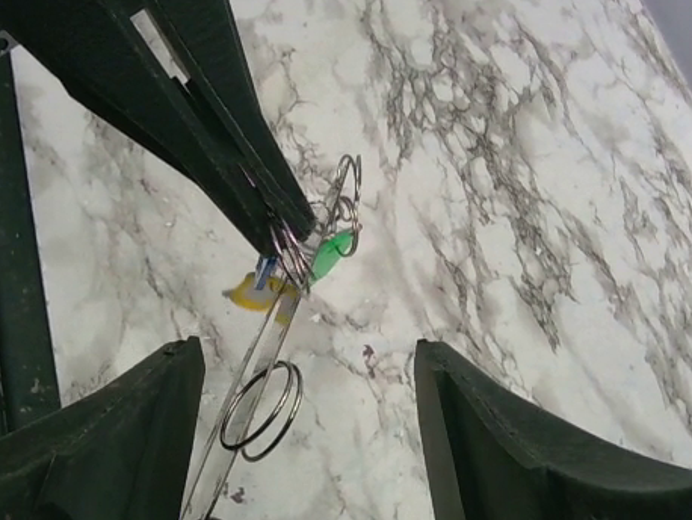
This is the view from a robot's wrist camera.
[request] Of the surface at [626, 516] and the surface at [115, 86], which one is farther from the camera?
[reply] surface at [115, 86]
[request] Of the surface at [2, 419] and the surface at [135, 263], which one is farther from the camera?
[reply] surface at [135, 263]
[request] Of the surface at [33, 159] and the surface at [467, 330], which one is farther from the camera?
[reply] surface at [467, 330]
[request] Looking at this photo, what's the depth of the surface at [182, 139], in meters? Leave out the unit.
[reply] 0.130
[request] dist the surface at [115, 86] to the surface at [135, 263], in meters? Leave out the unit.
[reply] 0.299
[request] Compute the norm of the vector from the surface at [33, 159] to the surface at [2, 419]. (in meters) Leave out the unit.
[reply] 0.174
